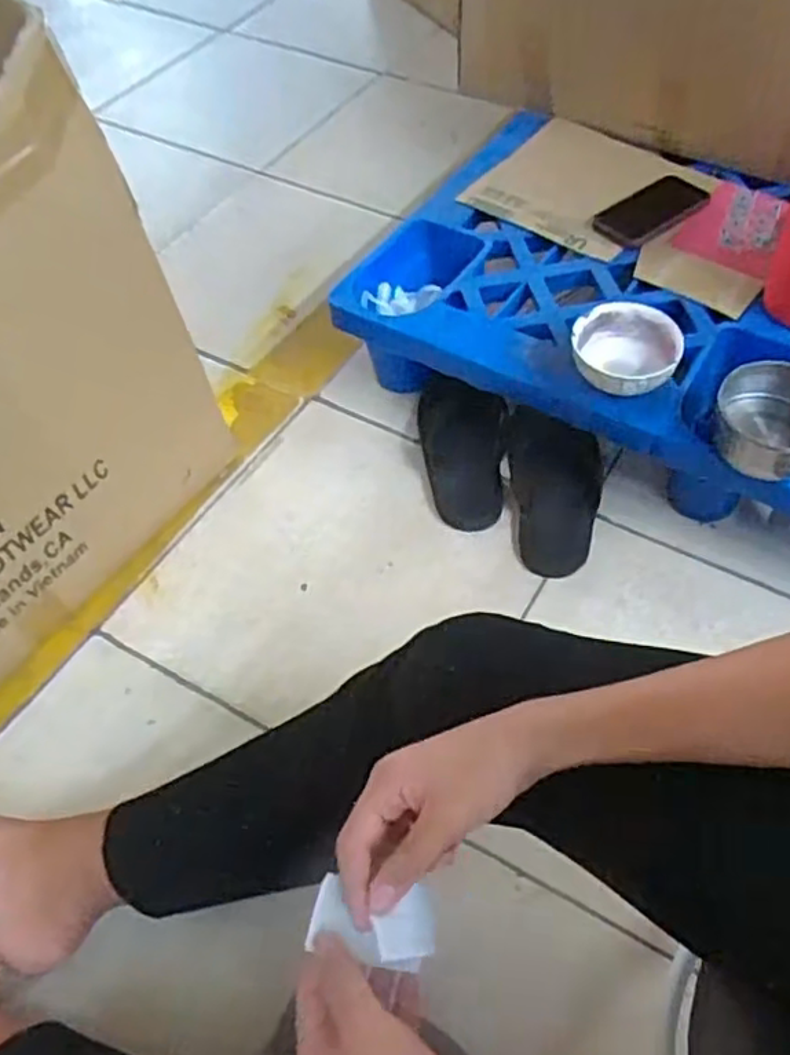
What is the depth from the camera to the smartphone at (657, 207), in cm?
106.6
